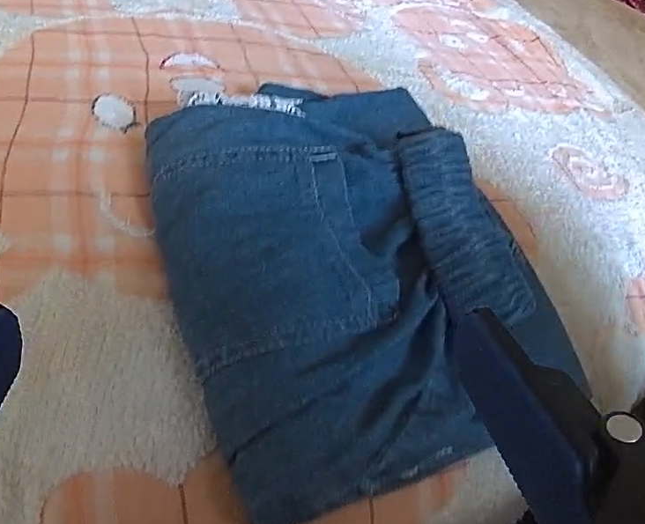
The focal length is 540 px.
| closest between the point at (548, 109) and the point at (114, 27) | point at (114, 27) |
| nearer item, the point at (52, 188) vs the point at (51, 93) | point at (52, 188) |
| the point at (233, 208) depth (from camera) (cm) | 22 |
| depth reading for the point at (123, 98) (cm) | 30 |
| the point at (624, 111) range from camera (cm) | 53 |
